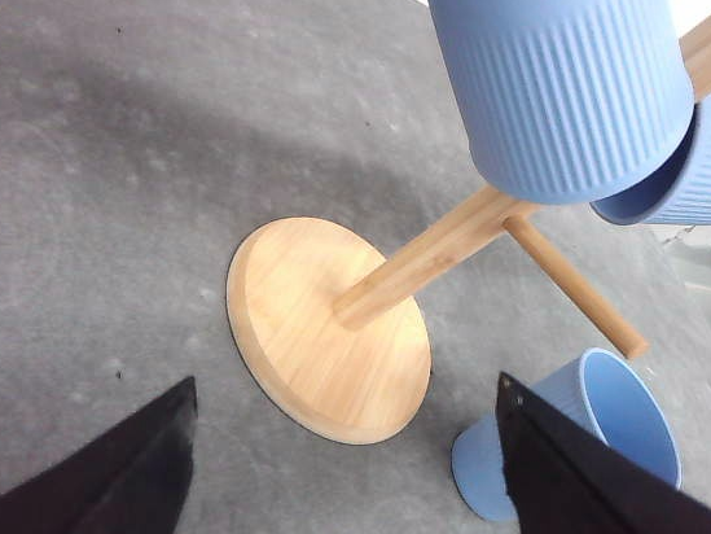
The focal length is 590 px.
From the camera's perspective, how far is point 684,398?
666mm

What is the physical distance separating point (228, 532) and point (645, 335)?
0.579 metres

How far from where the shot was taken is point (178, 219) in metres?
0.344

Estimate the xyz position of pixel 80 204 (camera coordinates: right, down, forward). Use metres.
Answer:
(-0.144, -0.033, 0.308)

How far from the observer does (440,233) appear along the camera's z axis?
0.310 meters

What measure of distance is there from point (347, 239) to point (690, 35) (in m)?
0.242

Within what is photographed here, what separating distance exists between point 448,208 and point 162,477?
480 millimetres

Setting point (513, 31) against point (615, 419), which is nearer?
point (513, 31)

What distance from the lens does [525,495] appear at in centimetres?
11.0

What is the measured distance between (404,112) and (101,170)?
0.353 m

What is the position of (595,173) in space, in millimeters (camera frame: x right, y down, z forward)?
(83, -32, 204)

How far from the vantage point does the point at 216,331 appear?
1.054 ft

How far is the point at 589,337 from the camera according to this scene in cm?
60.1

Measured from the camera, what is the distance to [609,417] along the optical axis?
36.3 cm

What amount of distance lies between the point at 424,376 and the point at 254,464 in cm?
13.8

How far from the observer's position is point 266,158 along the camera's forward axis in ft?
1.389

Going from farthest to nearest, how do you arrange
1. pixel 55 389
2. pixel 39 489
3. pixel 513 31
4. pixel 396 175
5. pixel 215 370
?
pixel 396 175
pixel 215 370
pixel 55 389
pixel 513 31
pixel 39 489

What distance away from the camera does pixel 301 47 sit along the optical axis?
21.16 inches

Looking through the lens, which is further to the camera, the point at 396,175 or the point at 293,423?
the point at 396,175

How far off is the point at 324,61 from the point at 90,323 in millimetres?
364

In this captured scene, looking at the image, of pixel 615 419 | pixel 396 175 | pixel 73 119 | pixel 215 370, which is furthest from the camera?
pixel 396 175

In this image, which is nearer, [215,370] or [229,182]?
[215,370]

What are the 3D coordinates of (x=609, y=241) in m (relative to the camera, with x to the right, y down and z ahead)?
(0.336, -0.034, 0.784)
